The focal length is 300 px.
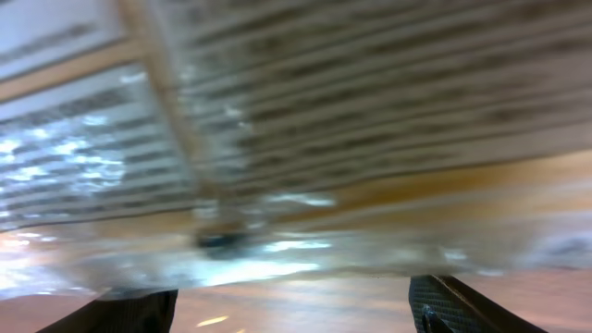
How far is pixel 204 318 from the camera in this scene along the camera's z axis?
0.15m

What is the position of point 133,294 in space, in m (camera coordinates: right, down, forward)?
(-0.038, 0.031, 0.071)

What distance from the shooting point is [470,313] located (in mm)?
63

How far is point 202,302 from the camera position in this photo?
0.14 m

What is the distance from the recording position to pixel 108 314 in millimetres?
62

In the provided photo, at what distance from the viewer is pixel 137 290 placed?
0.07 m

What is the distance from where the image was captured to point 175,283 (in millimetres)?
79

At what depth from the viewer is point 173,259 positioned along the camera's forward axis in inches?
2.93

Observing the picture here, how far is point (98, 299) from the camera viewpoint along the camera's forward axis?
6.6cm

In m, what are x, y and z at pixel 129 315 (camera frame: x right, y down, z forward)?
(-0.038, 0.035, 0.068)

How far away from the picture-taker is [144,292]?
0.247 ft

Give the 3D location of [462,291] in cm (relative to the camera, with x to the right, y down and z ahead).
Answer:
(3.9, 2.9, 6.9)
